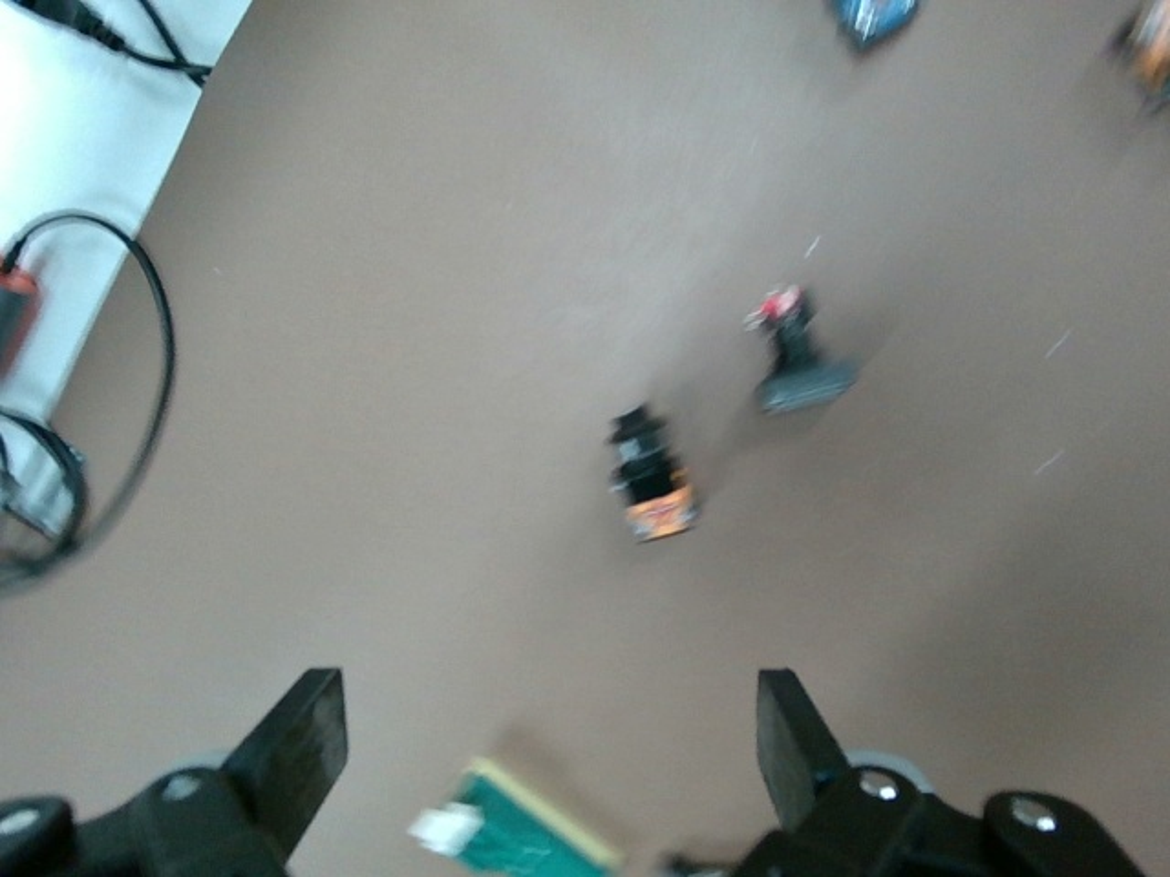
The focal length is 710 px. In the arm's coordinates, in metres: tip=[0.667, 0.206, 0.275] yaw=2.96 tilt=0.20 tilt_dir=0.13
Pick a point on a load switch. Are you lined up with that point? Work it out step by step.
Load switch: pixel (523, 830)
Spot straight below the gripper: (651, 467)
Offset right in the image ≈ -0.085 m
Offset up in the image ≈ -0.253 m
Image right, in the arm's axes = (cos(yaw), sin(yaw)) = (cos(2.96), sin(2.96)) = (-0.984, 0.181)
Image up, in the arm's axes = (-sin(yaw), cos(yaw)) = (-0.181, -0.984)
Move = offset right × image right + offset up × image up = -0.085 × (-0.984, 0.181) + (-0.253) × (-0.181, -0.984) = (0.129, 0.234) m
New position = tip + move = (0.667, 0.206) + (0.129, 0.234) = (0.796, 0.440) m
Length of the move = √(0.129² + 0.234²) = 0.267 m
Lined up (within 0.02 m)? 0.267 ≥ 0.02, so no
